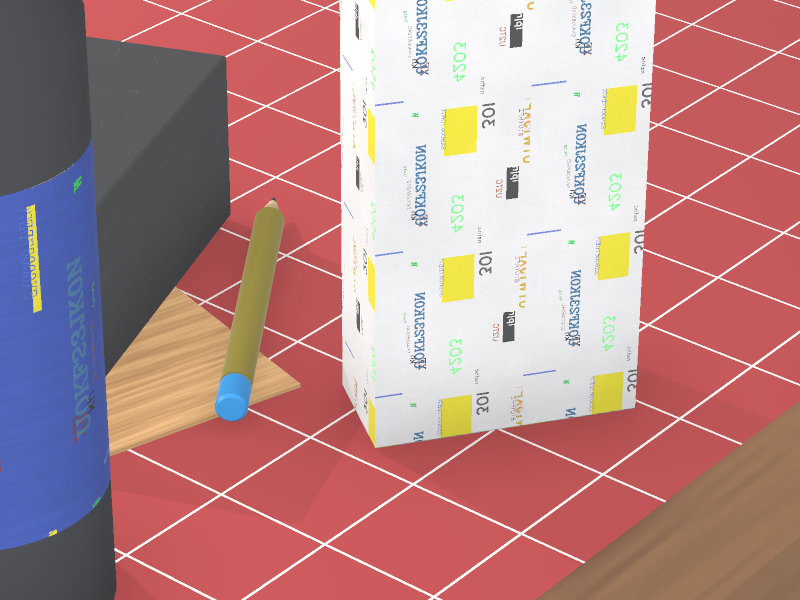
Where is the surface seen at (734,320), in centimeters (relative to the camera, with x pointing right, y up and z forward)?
(11.5, -0.7, 100.5)

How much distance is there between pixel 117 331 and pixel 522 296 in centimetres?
14.2

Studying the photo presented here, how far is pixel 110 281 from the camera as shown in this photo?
0.958 meters

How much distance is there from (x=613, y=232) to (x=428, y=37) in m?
0.097

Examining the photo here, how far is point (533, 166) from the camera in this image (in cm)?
89.9

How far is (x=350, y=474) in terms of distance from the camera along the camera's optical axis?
0.922 metres

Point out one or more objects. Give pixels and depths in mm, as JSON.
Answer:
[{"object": "pen", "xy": [250, 314], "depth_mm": 984}]

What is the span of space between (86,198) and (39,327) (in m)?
0.037

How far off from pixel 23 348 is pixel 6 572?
0.235ft

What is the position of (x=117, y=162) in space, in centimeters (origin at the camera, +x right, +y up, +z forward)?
(-9.3, 4.5, 96.2)

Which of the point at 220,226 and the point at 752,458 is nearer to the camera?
the point at 752,458

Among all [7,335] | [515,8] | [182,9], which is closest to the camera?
[7,335]

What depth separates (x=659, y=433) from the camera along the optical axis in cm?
94.3

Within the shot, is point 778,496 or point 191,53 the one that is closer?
point 778,496

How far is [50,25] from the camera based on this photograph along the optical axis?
0.756 meters

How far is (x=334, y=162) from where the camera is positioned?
1106 mm

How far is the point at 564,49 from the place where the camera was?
2.892 ft

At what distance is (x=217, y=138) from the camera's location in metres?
1.038
